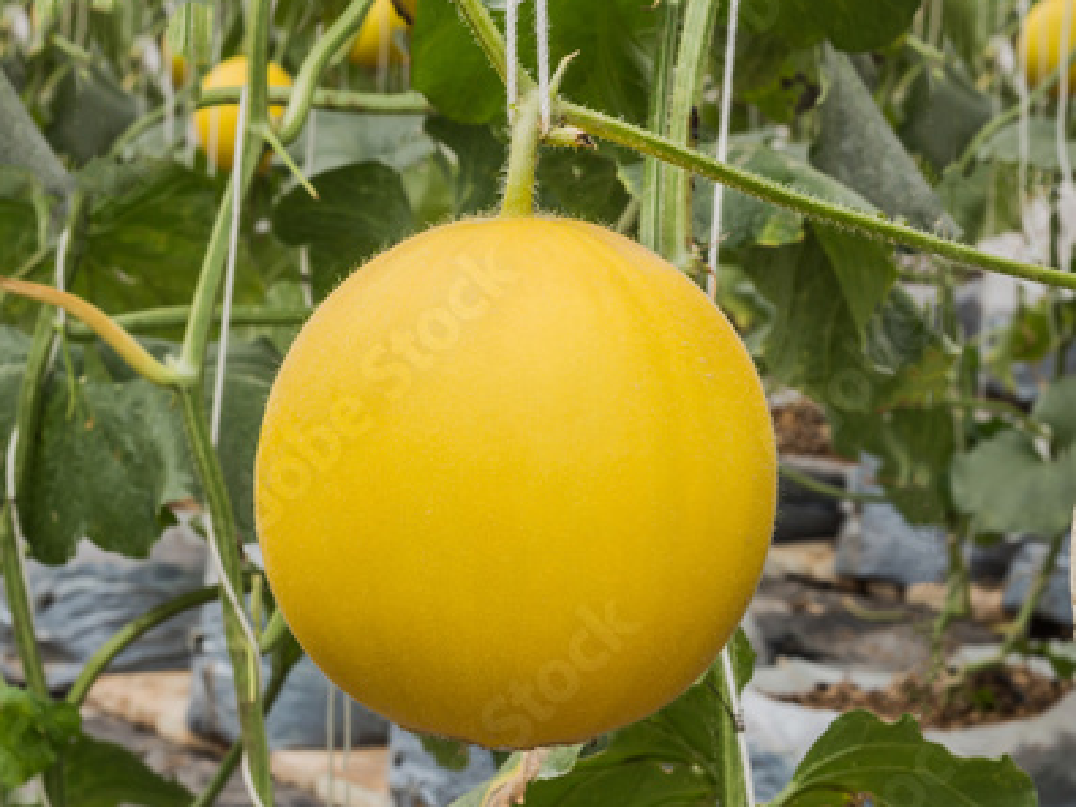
distance from the green leaf @ (99, 467) to the green stalk @ (216, 475) is roughly 0.175 metres
Relative to the camera, the green leaf @ (99, 467) sits at a depth of 1.154 metres.
For the spot at pixel (418, 639) versus the spot at pixel (600, 53), the deeper object is the spot at pixel (600, 53).
Between the green stalk @ (216, 475) and the spot at pixel (439, 443), the one more in the foreground is the spot at pixel (439, 443).
